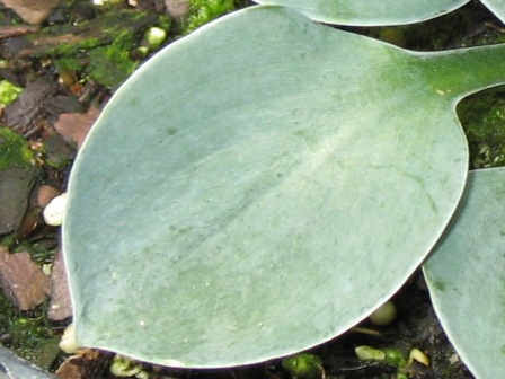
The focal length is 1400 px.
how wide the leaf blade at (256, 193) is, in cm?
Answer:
5.8
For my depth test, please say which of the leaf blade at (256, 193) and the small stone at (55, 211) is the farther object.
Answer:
small stone
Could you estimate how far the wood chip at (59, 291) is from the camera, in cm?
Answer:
28.9
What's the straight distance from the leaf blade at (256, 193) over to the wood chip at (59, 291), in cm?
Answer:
6.3
